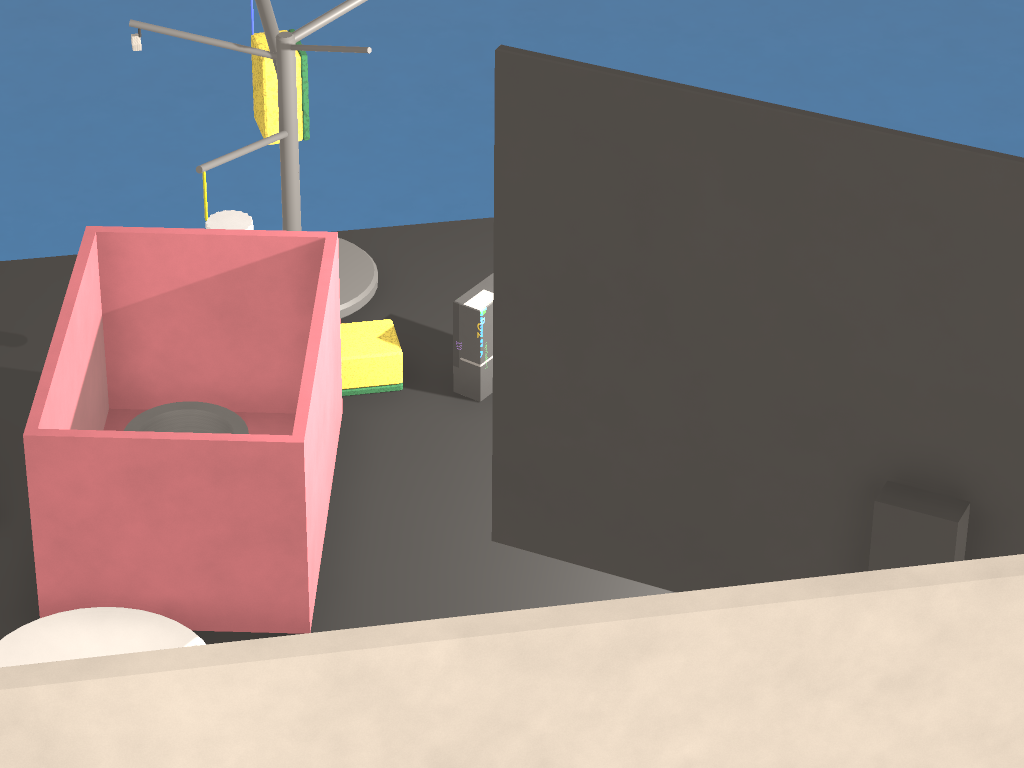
i need the depth for the surface at (2, 691)
Report lengths in metres.
Answer: 1.68 meters
In terms of distance from the camera, by what margin does the surface at (270, 222) exceed the surface at (725, 101) (metres)?
Answer: 2.51 meters
What's the camera's distance to the surface at (862, 350) (metres)?
Answer: 1.91 meters
How far from the camera would you say the surface at (939, 452) is (metres)?
Answer: 1.93 meters
In this picture, how far from the camera is the surface at (609, 338) (metres)?
Answer: 1.99 meters
